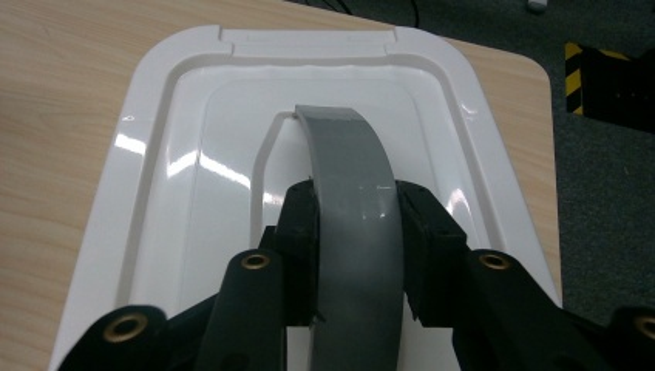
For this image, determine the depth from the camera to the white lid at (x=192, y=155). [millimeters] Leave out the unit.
211
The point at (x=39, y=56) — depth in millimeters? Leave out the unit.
252
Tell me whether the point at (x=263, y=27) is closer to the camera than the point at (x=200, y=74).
No
